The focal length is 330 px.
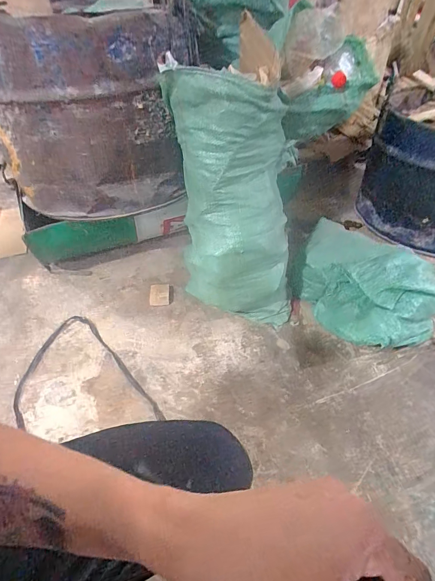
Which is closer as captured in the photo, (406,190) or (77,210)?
(77,210)

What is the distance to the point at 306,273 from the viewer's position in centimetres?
100.0

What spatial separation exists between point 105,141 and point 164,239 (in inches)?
18.82

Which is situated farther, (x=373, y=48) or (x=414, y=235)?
(x=373, y=48)

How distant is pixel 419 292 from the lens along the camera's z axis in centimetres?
85.7

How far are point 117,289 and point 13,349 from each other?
33.4 centimetres

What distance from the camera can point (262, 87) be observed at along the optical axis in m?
0.622

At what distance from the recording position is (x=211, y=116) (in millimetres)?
678

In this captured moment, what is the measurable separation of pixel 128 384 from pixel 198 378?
176 millimetres

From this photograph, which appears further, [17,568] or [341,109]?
[341,109]

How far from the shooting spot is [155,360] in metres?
0.891

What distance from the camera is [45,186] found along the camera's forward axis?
90.1cm

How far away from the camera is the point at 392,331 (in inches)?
30.90

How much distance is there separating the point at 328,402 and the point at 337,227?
1.840 ft

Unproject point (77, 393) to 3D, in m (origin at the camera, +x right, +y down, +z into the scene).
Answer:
(-0.352, 0.258, 0.840)

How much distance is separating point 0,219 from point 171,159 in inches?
35.16

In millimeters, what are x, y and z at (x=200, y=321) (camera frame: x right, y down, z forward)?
(-49, 91, 982)

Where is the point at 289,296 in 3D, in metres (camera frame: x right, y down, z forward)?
(0.216, 0.019, 0.999)

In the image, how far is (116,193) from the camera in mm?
877

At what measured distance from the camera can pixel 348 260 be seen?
36.75 inches

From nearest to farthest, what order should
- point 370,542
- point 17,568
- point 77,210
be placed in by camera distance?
point 370,542
point 17,568
point 77,210

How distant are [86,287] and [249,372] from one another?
0.608m

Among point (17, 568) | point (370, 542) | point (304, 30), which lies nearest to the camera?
point (370, 542)
